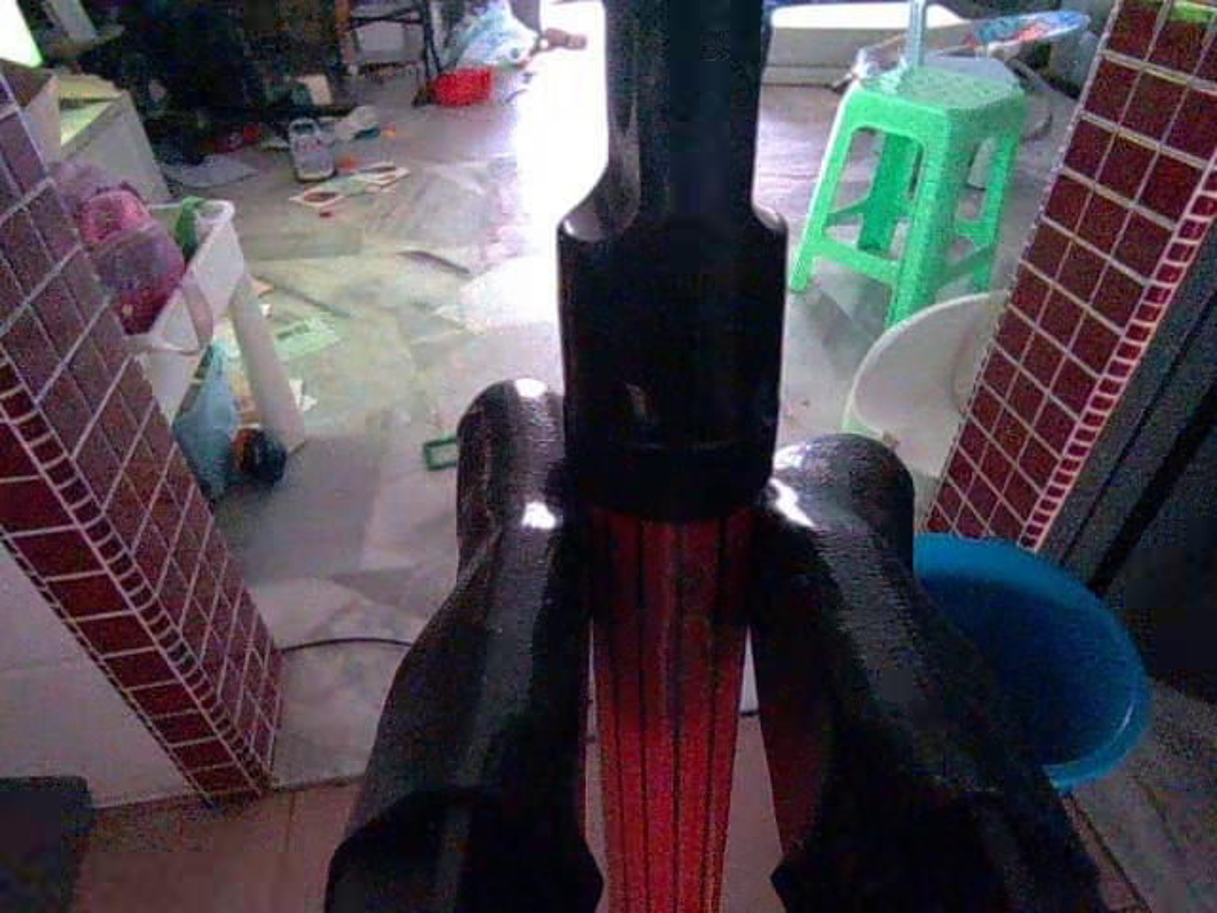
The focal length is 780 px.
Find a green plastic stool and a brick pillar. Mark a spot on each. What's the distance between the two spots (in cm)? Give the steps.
Green plastic stool: at (932, 115), depth: about 127.3 cm
Brick pillar: at (1126, 217), depth: about 66.1 cm
Gap in the image plane: about 37.2 cm
Depth gap = 127.3 - 66.1 = 61.2 cm
Straight-line distance = sqrt(gap in the image plane^2 + depth gap^2) = sqrt(37.2^2 + 61.2^2) = 71.6 cm
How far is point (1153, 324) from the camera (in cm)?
66.1
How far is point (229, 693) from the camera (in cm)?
74.1
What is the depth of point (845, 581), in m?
0.070
